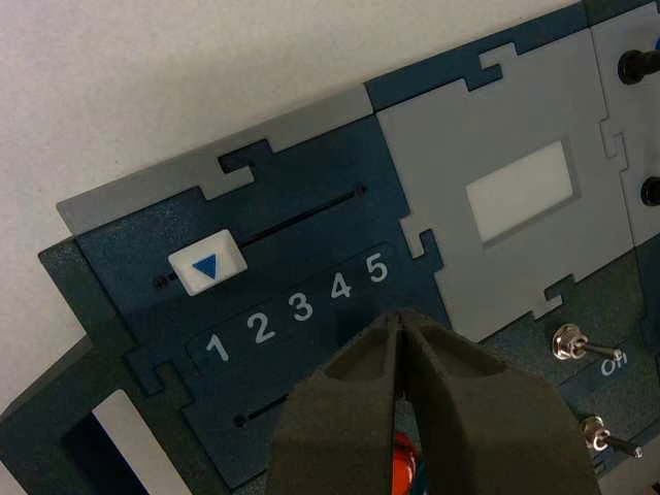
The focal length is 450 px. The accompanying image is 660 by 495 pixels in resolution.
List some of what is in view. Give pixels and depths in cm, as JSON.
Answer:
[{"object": "top slider", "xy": [206, 266], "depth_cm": 12.8}]

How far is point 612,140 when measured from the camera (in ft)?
0.588

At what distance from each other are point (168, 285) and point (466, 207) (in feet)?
0.351

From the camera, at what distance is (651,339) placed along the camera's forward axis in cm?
20.5

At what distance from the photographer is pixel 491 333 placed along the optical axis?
178 mm

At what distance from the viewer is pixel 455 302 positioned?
170 millimetres

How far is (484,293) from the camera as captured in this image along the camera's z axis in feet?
0.570

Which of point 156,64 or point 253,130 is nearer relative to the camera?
point 253,130

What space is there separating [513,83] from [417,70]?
0.040 metres

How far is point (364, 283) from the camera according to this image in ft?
0.518

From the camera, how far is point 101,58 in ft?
0.664

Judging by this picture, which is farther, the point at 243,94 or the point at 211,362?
the point at 243,94

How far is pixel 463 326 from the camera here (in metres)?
0.173

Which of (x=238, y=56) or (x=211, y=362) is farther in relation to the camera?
(x=238, y=56)

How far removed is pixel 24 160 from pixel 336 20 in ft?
0.513

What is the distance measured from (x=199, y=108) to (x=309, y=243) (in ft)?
0.349

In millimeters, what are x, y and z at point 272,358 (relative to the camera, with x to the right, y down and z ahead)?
(-19, 38, 153)

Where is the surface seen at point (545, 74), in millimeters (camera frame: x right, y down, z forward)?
(83, -67, 165)
